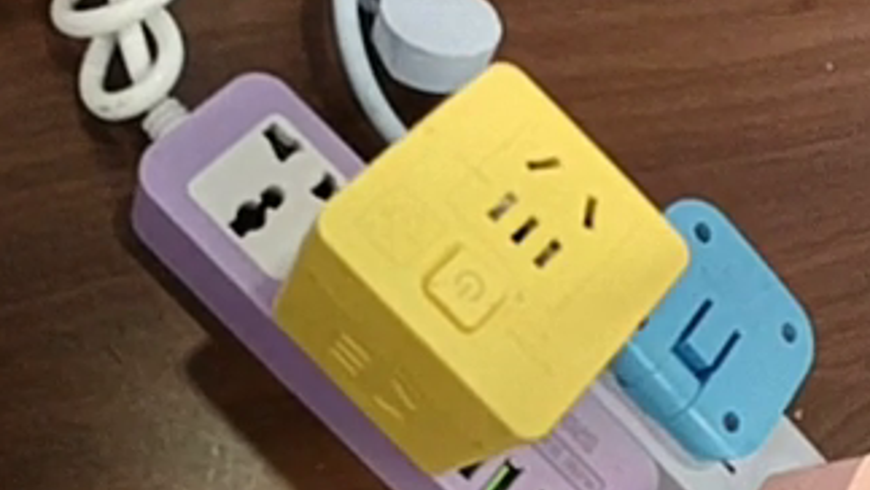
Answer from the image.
Measured against the light blue plug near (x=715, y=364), the yellow cube socket falls to the left in the image.
Judged by distance to the camera, the light blue plug versus the yellow cube socket is farther.
The yellow cube socket is the target; the vertical direction the light blue plug needs to travel in the image is up.
